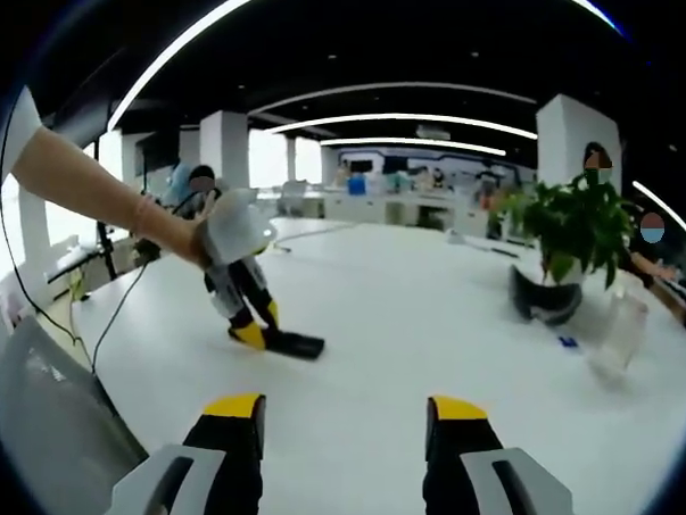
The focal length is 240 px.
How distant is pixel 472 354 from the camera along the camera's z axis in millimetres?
284

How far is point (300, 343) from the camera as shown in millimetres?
300

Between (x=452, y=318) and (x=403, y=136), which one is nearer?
(x=452, y=318)

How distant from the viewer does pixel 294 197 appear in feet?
9.60

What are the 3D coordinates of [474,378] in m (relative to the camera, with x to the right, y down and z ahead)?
(0.168, 0.148, 0.242)

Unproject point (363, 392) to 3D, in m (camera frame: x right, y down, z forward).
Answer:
(0.023, 0.149, 0.236)

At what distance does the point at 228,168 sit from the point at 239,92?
1.29 metres

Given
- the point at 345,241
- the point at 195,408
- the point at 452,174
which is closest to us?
the point at 195,408

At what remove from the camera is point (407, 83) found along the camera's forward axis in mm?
2665

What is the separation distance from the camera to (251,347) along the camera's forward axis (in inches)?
12.05

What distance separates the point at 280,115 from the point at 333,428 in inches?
202.25

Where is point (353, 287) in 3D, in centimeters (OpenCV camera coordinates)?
(2.1, 6.1, 49.5)

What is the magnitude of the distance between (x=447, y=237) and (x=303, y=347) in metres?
0.78

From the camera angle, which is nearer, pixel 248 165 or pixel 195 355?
pixel 195 355

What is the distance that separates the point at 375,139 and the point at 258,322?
545.3 cm

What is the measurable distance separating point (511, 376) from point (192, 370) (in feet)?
1.40

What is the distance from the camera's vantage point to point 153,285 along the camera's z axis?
1.624 ft

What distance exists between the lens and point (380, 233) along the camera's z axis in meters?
0.96

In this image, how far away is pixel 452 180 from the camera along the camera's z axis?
14.613ft

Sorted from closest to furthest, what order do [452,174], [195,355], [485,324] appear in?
[195,355], [485,324], [452,174]

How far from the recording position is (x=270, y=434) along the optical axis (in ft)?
0.58

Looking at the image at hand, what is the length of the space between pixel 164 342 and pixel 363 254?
21.94 inches

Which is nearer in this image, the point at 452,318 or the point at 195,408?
the point at 195,408
